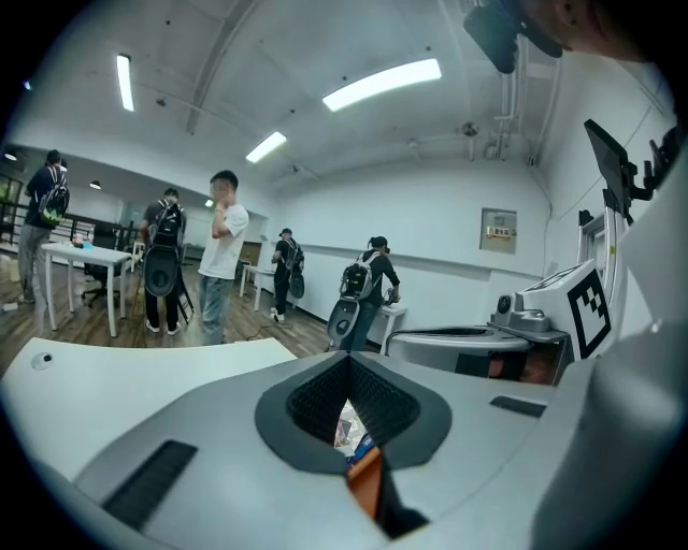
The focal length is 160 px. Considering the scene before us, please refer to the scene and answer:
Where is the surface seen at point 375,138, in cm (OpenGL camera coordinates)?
(47.9, 220.4, -218.3)

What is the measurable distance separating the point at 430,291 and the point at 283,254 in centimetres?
220.5

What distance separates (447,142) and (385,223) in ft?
5.00

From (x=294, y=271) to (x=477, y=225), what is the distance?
2715 mm

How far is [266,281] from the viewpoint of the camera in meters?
3.95

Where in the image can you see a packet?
(346, 424)

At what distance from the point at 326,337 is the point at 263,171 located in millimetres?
4099

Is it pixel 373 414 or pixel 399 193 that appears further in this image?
pixel 399 193

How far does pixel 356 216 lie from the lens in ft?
8.88

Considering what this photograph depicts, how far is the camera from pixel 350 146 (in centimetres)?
244.3

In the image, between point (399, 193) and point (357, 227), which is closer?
point (399, 193)

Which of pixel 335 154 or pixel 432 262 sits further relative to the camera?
pixel 335 154

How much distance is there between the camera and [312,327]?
2.66 m

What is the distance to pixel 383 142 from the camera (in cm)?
210.0

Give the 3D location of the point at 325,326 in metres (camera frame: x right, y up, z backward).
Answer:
(-0.381, -0.963, -2.845)

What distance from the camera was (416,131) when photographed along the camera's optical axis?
5.824 feet

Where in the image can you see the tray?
(366, 474)

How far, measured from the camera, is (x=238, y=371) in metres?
0.33

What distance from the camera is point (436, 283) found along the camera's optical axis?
1.96 m
